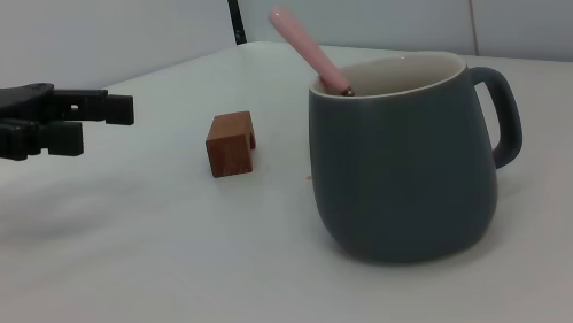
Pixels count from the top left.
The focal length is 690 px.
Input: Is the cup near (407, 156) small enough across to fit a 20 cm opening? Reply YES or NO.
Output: YES
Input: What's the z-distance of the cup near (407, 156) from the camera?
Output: 32.2 cm
